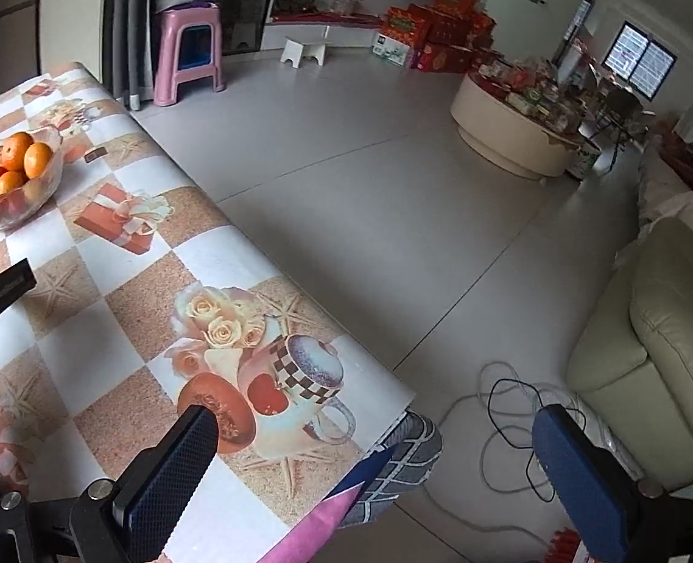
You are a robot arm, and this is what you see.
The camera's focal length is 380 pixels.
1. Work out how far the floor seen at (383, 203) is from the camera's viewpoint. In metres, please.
1.311 m.
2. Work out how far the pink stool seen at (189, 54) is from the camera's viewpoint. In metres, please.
1.401 m.
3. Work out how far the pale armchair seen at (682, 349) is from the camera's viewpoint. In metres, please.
0.474 m.
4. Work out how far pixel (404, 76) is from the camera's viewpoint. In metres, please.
2.420 m.
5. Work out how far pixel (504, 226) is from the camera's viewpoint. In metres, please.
1.427 m.
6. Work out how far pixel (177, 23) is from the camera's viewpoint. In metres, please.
1.209 m.
